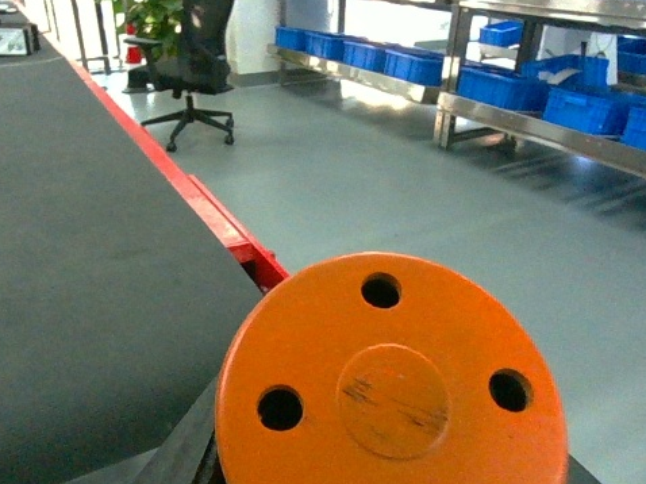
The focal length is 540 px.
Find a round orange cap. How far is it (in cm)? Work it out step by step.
Pixel: (389, 403)
Edge pixels: (216, 415), (562, 415)
Size in pixels = 562 - 216 = 346 px
Actual size ≈ 4.4 cm
Depth = focal length * actual size / size in pixels = 540 * 4.4 / 346 = 6.9 cm
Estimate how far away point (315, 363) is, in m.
0.069
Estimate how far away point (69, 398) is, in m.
0.411
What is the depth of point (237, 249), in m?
0.606
